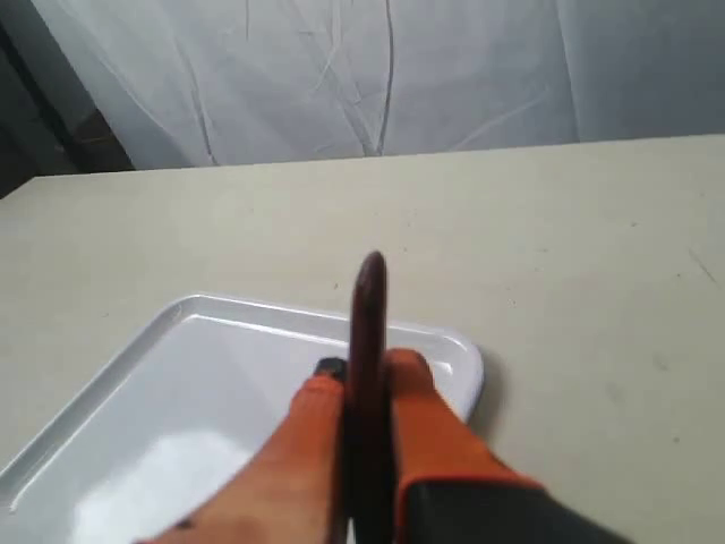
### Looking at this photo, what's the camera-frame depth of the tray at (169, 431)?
13.1in

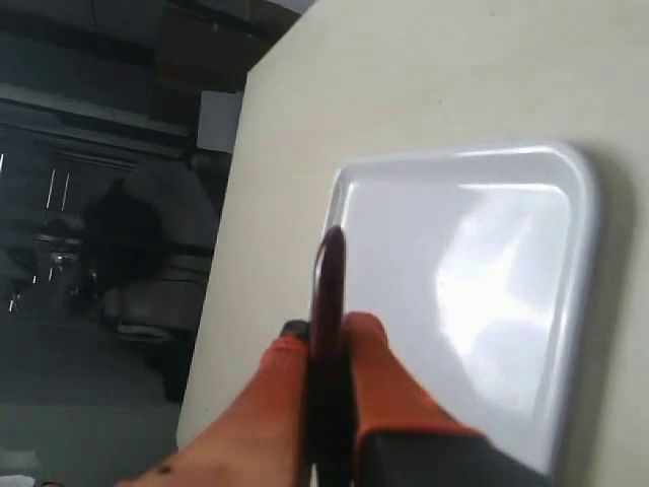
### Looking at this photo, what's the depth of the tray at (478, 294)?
9.8in

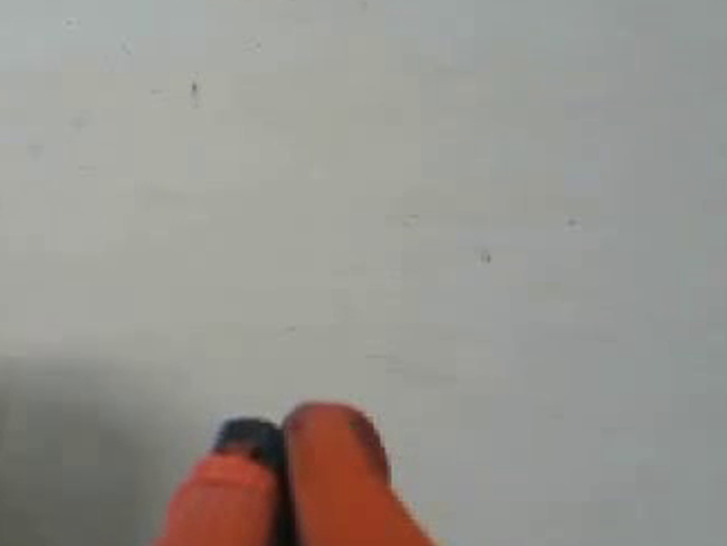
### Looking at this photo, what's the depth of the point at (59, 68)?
21.4in

